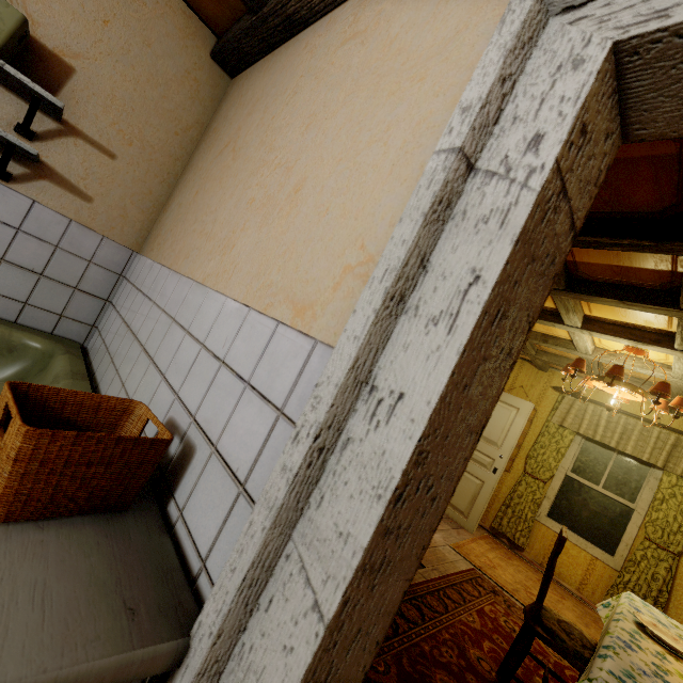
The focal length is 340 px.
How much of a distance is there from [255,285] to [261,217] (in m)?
0.31

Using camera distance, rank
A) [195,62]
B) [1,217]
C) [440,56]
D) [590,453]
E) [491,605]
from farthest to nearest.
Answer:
[590,453] > [491,605] > [195,62] > [1,217] > [440,56]

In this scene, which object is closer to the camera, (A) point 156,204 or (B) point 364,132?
(B) point 364,132

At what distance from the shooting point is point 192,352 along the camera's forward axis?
1.18m

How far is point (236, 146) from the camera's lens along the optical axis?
1.70 metres

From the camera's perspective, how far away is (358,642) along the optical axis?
0.60 m

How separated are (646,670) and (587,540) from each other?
436 cm

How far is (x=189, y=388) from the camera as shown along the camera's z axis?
110 centimetres

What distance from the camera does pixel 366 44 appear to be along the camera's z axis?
1166mm

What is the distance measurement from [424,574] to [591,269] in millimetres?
3012

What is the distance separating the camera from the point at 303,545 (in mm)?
597

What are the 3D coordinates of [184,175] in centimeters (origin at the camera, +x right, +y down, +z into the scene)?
(-102, -107, 221)

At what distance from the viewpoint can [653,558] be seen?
13.9ft

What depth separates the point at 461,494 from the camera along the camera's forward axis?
17.1ft

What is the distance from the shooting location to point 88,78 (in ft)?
6.16

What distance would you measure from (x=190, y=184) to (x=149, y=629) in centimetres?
210

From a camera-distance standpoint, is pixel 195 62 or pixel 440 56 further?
pixel 195 62

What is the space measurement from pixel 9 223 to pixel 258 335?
1.91 m

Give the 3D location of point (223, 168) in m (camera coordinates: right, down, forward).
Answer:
(-0.59, -0.87, 1.71)

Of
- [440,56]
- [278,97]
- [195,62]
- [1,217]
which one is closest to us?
[440,56]

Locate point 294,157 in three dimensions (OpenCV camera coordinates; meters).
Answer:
(-0.17, -0.66, 1.22)

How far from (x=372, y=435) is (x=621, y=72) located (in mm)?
769

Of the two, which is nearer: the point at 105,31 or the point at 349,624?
the point at 349,624
